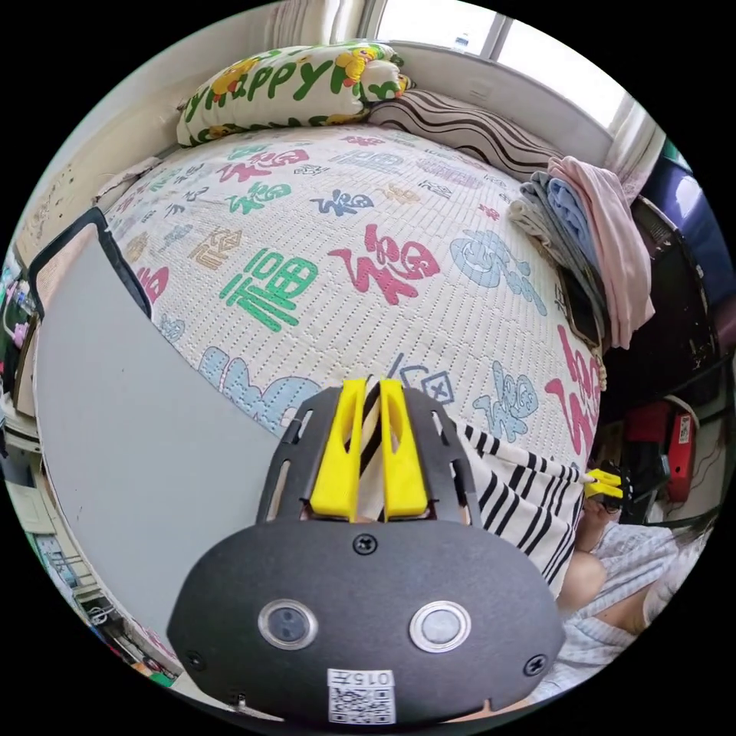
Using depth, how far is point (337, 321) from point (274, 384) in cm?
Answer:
Close to 7.2 centimetres.
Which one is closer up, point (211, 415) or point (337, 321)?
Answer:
point (211, 415)
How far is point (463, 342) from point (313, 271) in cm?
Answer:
Just about 15.8 centimetres.
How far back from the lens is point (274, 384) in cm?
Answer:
About 14.9 centimetres from the camera.
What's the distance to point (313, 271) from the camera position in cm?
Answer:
Its depth is about 19.0 centimetres.
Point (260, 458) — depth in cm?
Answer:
Somewhere near 12.7 centimetres.
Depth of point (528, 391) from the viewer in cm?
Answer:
Around 18.5 centimetres.
